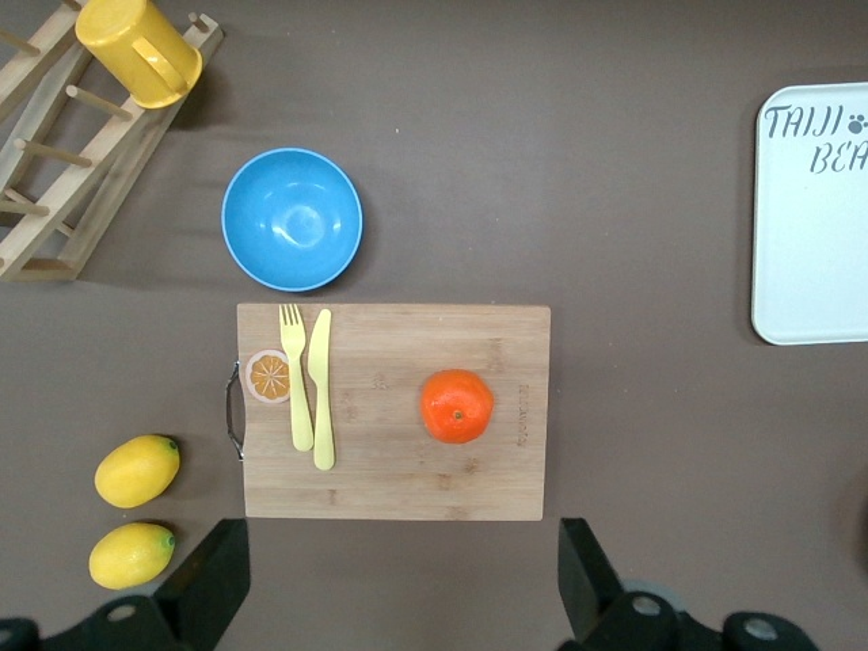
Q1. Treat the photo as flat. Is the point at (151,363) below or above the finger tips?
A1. Above.

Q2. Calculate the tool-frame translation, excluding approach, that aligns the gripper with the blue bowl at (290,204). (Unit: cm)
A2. 13.9 to the left, 15.8 up

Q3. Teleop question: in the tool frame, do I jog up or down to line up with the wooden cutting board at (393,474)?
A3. down

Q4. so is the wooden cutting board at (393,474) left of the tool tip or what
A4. Yes.

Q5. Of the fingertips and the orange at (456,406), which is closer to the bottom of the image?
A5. The fingertips.

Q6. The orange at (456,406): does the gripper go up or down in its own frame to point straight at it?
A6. down

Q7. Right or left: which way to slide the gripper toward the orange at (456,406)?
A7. right

